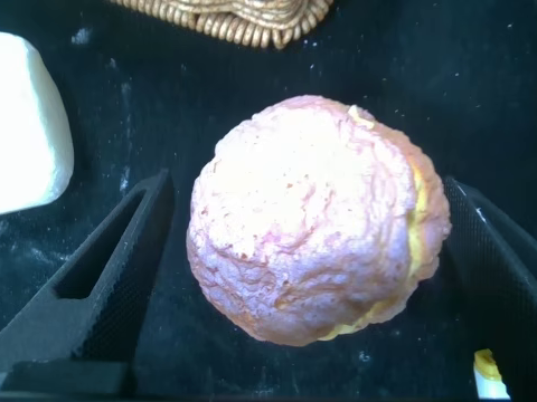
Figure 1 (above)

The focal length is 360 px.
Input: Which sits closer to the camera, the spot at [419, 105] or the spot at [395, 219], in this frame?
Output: spot at [395, 219]
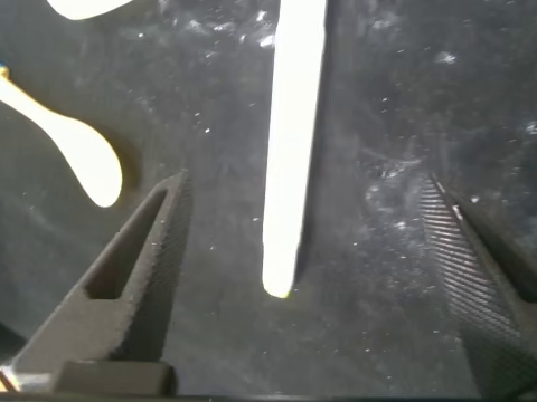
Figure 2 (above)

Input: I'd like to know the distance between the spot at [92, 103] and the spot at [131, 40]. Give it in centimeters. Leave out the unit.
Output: 4.7
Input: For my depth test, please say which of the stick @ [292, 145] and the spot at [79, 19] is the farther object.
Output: spot at [79, 19]
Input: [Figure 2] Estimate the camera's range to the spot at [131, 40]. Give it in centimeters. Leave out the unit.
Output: 17.2
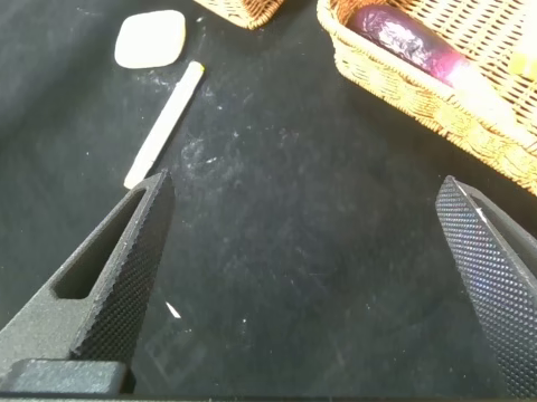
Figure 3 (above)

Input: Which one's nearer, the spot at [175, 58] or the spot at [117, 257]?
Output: spot at [117, 257]
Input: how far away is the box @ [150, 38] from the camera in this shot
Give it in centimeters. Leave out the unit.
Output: 43.2
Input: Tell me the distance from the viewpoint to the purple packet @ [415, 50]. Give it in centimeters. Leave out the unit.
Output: 26.5
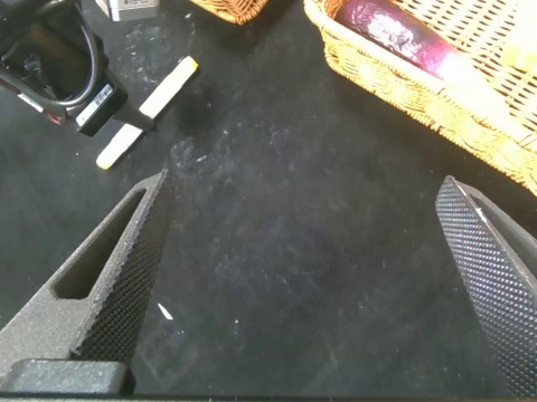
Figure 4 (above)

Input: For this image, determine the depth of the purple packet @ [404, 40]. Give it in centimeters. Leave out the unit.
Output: 25.9
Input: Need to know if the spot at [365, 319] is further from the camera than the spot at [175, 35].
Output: No
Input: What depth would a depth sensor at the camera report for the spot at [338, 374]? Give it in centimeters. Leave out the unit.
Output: 26.9
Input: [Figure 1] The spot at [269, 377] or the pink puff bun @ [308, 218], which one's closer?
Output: pink puff bun @ [308, 218]
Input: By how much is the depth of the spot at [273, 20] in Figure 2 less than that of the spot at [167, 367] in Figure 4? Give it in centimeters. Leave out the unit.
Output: 18.5
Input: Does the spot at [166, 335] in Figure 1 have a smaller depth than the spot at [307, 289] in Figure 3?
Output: Yes
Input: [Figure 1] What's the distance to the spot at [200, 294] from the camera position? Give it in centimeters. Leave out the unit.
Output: 14.2
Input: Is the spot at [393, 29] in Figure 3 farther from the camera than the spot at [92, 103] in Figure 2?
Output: Yes
